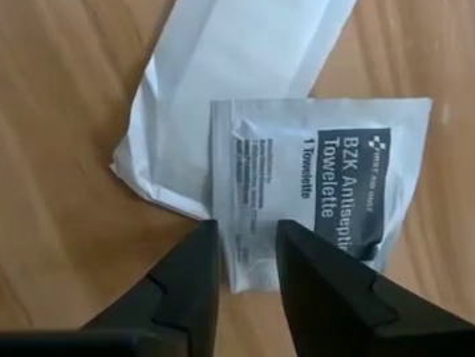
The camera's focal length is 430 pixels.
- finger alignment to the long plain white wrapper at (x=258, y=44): 0 centimetres to the right, 5 centimetres up.
